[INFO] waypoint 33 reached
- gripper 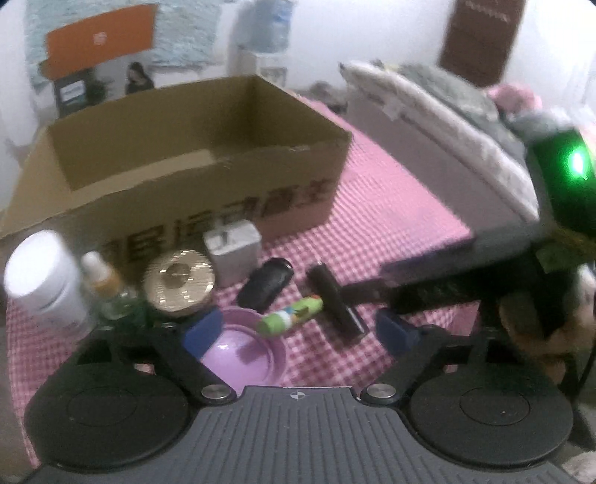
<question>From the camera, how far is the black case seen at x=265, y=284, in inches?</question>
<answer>9.4 inches.</answer>
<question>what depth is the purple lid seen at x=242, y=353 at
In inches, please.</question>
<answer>7.9 inches.</answer>
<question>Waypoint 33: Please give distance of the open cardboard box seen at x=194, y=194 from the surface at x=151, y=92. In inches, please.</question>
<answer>8.2 inches.</answer>
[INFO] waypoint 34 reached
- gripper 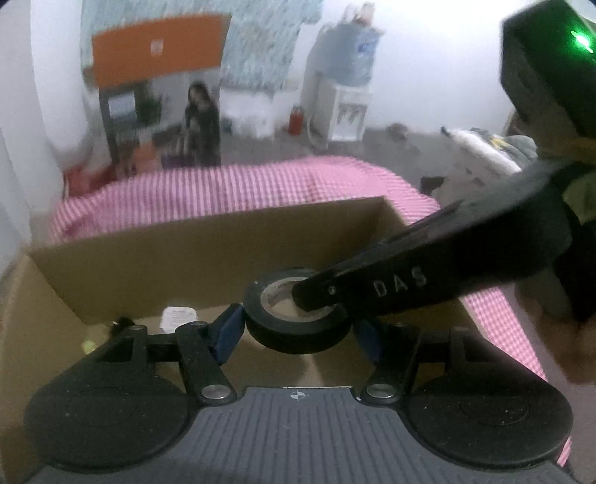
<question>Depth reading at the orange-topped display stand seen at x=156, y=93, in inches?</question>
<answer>28.2 inches.</answer>
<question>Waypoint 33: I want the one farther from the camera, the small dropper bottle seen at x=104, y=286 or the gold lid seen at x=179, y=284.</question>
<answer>The gold lid.</answer>
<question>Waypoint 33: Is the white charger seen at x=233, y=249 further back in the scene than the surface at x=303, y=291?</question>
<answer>No.</answer>
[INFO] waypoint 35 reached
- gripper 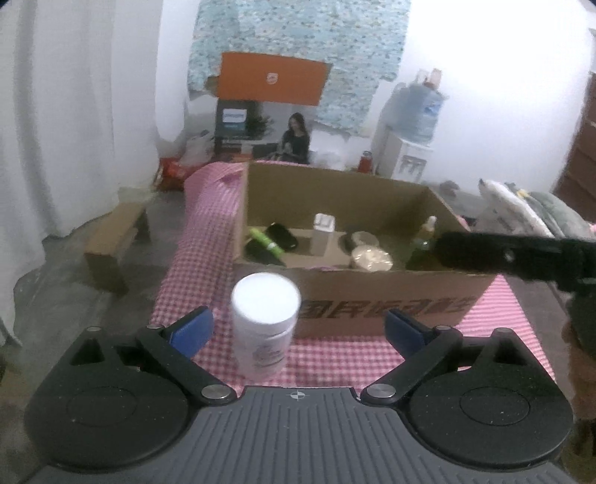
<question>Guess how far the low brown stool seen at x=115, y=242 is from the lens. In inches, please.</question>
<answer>28.0 inches.</answer>
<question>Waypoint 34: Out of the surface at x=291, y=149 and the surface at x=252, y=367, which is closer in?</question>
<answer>The surface at x=252, y=367.</answer>
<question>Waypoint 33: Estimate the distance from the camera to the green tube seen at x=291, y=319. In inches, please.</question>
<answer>7.8 inches.</answer>
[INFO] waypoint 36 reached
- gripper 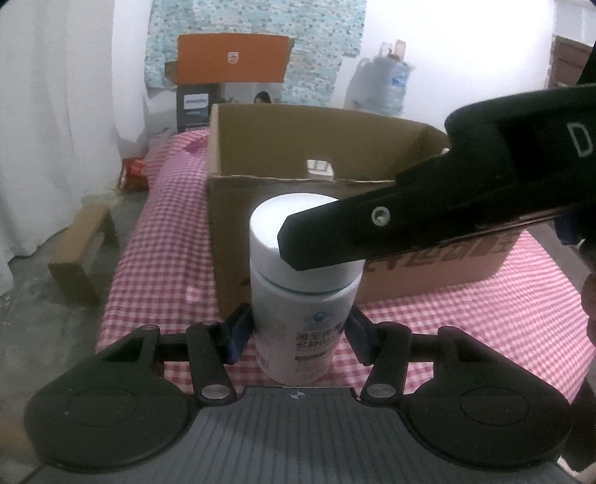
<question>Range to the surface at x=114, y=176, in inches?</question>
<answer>42.6 inches.</answer>
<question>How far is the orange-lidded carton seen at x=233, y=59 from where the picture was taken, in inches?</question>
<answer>32.9 inches.</answer>
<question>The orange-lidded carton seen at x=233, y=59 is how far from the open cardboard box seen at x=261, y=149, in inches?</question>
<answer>31.1 inches.</answer>
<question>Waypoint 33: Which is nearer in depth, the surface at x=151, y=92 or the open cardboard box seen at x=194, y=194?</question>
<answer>The open cardboard box seen at x=194, y=194.</answer>
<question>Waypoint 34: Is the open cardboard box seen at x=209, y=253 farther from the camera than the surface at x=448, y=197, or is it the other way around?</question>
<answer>The surface at x=448, y=197.</answer>
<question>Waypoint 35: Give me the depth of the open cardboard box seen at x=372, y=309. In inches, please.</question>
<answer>10.5 inches.</answer>
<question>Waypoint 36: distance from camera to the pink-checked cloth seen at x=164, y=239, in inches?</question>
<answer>9.5 inches.</answer>
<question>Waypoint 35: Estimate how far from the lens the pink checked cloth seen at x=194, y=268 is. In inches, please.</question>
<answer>13.2 inches.</answer>
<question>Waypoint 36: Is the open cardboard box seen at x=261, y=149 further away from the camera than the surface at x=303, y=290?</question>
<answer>Yes.</answer>
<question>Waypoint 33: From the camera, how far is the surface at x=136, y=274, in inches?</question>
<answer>8.0 inches.</answer>
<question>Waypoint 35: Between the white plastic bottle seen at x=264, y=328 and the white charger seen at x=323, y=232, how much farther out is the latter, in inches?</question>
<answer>7.6 inches.</answer>
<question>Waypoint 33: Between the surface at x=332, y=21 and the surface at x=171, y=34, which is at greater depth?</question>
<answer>The surface at x=332, y=21.</answer>
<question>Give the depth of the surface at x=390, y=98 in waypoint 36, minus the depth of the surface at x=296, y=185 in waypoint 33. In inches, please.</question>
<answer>48.0 inches.</answer>
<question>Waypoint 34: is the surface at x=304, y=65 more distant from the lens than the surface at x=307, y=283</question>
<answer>Yes.</answer>
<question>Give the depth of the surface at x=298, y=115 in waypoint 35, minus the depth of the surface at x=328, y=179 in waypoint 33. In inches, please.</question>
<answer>31.7 inches.</answer>
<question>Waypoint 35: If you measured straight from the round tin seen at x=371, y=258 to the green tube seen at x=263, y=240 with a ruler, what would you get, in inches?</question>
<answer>5.8 inches.</answer>
